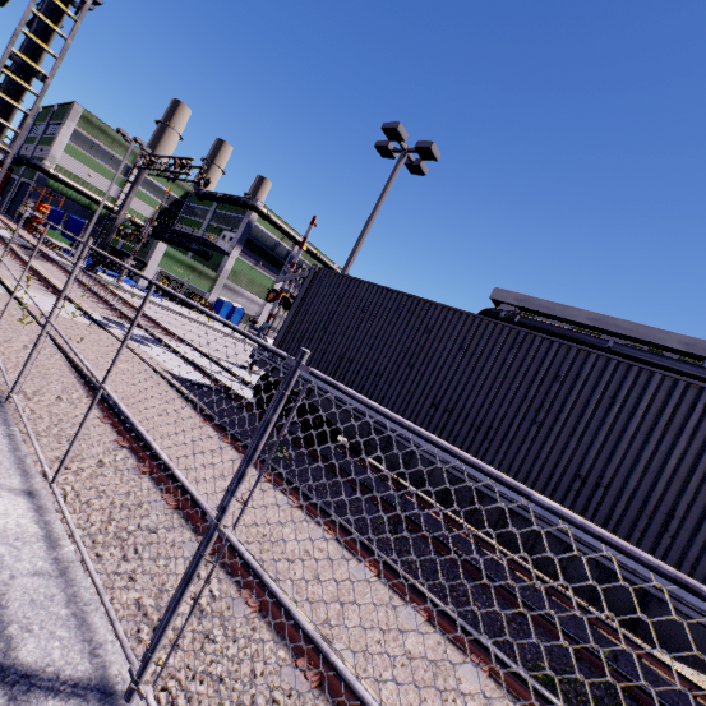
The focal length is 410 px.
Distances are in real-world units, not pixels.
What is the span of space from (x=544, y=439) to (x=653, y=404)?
1.50 m

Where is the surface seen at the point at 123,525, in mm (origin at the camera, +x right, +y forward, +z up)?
(-2080, 3578, -1556)

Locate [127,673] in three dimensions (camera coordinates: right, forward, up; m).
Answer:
(-1.40, 2.44, -1.98)

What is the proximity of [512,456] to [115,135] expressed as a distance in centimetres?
5970

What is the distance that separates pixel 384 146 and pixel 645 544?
13.6m

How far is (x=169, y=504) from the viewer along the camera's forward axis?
4.09 m

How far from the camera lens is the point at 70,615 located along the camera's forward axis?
2.61 m

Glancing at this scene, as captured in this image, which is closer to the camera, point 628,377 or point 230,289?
point 628,377

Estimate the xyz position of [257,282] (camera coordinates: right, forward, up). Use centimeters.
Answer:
(-1240, 5208, 902)

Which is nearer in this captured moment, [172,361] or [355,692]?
[355,692]

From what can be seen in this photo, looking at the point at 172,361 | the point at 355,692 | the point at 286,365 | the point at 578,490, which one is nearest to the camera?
the point at 355,692

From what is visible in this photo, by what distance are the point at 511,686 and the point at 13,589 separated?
14.5 feet

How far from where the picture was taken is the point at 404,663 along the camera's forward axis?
3657 millimetres

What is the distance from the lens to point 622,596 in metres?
5.42

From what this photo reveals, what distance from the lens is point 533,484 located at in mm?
6420

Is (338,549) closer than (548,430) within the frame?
Yes

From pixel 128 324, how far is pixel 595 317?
22.4m

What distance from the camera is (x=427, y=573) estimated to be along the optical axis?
609cm

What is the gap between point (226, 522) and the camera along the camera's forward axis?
174 inches

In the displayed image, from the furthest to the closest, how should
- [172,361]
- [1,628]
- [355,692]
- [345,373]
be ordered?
[172,361] → [345,373] → [1,628] → [355,692]

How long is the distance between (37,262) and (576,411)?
2467 centimetres

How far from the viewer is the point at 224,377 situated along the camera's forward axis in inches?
523

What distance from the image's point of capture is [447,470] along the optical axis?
6.94m
